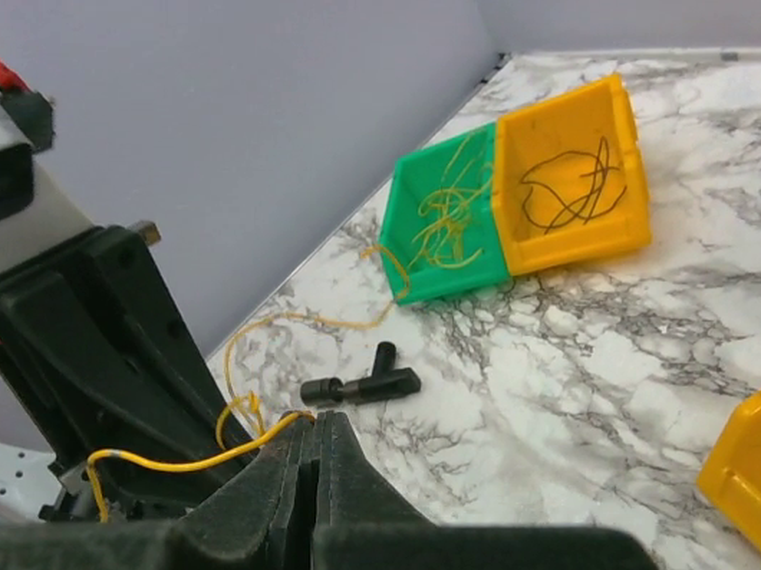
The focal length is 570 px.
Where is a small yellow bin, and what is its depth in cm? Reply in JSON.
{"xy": [569, 200], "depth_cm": 56.6}
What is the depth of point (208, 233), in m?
0.774
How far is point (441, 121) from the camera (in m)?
0.871
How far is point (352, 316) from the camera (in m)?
0.663
